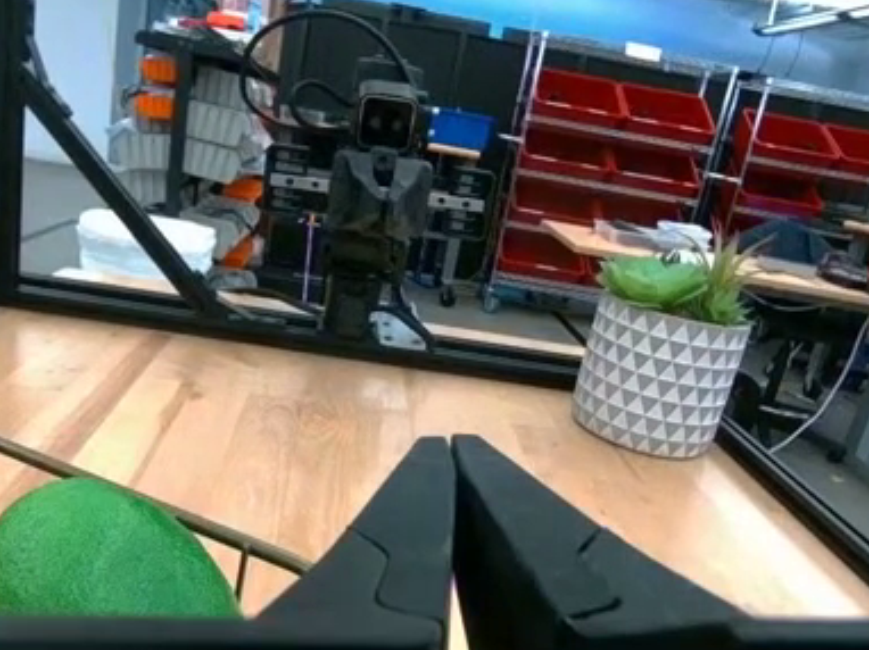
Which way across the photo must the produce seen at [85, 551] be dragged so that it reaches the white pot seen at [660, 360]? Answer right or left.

Right.

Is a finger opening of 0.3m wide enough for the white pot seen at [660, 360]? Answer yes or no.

Yes.

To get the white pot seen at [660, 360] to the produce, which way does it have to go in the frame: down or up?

Down.

